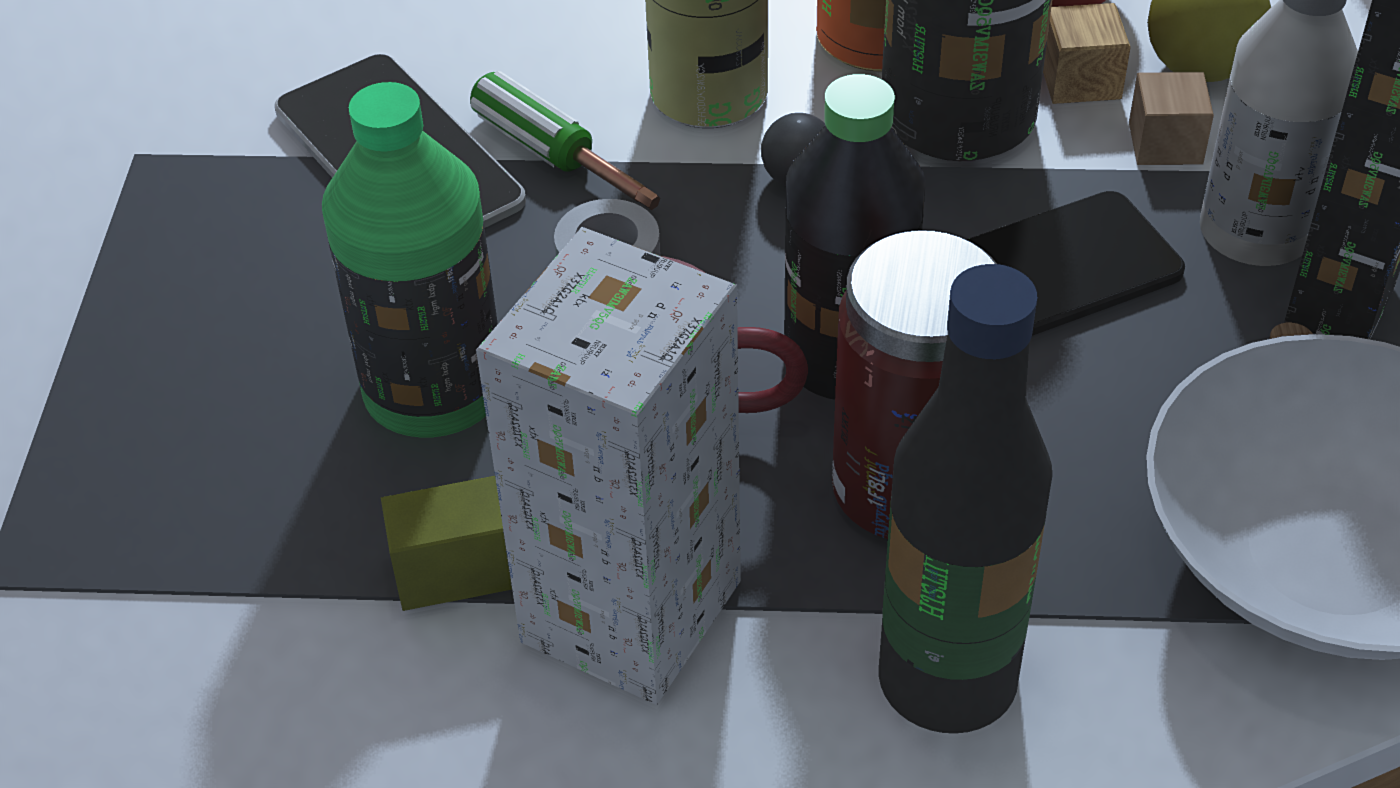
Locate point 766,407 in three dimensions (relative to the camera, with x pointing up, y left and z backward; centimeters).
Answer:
(-0.6, -3.1, -94.9)

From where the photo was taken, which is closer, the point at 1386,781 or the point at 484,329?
the point at 484,329

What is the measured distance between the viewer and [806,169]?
902 millimetres

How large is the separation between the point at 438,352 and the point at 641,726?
0.20m

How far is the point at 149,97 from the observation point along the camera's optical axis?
1.15 m

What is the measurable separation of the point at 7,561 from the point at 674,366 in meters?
0.37

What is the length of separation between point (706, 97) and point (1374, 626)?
0.45 m

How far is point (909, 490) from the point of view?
0.76 m

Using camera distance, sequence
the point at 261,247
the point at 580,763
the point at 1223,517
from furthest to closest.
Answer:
1. the point at 261,247
2. the point at 1223,517
3. the point at 580,763

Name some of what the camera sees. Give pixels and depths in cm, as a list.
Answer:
- bottle [410, 267]: 88.6 cm
- box [617, 458]: 75.1 cm

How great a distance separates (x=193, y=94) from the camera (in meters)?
1.15

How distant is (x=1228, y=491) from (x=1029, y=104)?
0.845 feet

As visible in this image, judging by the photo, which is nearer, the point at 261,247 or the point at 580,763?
the point at 580,763

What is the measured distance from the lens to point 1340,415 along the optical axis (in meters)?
0.94

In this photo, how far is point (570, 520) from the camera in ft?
2.62

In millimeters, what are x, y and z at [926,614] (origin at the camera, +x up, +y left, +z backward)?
(-87, -89, -800)

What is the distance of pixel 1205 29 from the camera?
109.0 centimetres

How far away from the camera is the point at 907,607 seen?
0.81 metres
